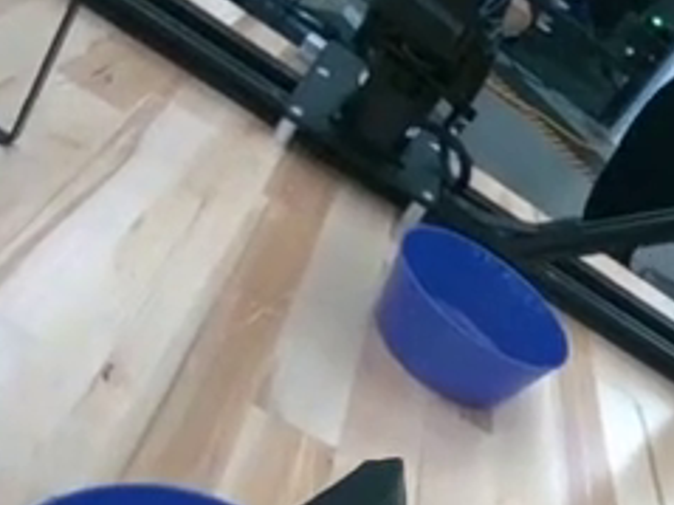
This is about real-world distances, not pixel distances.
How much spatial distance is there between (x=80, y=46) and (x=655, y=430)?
47.0 cm

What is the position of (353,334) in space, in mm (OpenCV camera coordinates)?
(11, 47, 523)

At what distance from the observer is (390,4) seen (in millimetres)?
611

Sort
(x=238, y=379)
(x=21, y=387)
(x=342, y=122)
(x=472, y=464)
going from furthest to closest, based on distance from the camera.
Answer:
(x=342, y=122), (x=472, y=464), (x=238, y=379), (x=21, y=387)

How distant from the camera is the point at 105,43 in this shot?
2.156 ft

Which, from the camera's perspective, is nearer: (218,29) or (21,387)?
(21,387)

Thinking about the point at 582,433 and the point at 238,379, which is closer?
the point at 238,379

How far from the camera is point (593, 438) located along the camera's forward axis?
575 millimetres

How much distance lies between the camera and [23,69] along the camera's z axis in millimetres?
565

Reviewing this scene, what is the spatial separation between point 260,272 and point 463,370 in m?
0.126

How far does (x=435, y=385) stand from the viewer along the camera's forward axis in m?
0.518

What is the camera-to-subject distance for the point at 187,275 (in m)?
0.484

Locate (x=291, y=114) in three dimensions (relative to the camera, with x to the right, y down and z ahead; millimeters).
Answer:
(-28, -97, 681)

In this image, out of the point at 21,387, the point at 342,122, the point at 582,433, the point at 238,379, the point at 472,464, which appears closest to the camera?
the point at 21,387

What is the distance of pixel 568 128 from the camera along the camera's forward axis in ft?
11.073

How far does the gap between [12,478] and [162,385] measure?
0.285ft

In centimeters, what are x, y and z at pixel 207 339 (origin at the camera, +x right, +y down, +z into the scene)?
(-5.9, 4.2, 44.8)

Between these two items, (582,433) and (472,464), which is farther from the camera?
(582,433)

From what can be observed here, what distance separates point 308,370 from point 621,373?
324mm

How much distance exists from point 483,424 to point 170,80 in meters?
0.327

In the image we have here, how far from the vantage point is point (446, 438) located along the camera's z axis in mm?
485

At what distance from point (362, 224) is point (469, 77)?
0.126 m

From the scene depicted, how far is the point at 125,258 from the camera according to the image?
468 millimetres
